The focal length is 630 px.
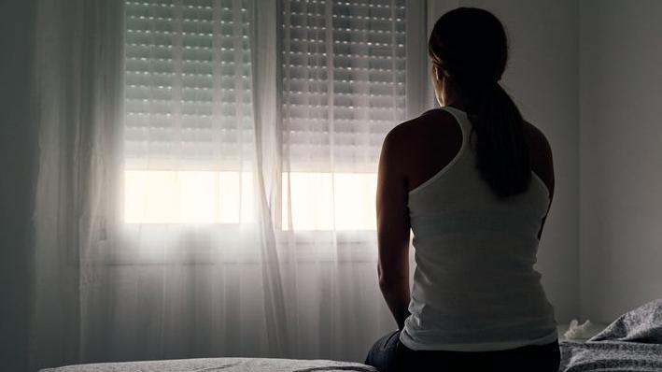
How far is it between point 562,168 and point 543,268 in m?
0.43

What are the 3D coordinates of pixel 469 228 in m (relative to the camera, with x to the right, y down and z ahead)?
(0.23, 0.07, 1.04)

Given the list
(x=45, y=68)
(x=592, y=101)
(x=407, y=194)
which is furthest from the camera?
(x=592, y=101)

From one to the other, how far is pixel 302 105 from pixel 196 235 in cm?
63

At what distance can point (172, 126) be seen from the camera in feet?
7.56

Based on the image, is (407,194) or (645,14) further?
(645,14)

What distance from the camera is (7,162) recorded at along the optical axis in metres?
2.24

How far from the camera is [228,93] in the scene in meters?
2.36

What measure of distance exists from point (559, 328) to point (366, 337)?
72 centimetres

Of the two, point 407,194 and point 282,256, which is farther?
point 282,256

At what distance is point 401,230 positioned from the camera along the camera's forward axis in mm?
1151

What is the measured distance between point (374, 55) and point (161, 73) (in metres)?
0.82

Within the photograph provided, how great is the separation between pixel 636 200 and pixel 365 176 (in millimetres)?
1012

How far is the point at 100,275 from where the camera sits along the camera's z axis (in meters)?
2.23

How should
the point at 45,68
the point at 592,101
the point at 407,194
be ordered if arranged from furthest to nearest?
the point at 592,101, the point at 45,68, the point at 407,194

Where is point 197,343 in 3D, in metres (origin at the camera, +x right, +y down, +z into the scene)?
(-0.49, 0.58, 2.32)

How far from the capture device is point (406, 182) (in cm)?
111

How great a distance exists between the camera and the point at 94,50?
224cm

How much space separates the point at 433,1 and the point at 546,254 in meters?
1.15

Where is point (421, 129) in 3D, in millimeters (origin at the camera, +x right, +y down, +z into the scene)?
(156, -97, 1086)

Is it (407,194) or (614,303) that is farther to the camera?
(614,303)

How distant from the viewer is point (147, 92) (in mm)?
2314

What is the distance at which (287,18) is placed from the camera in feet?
7.86
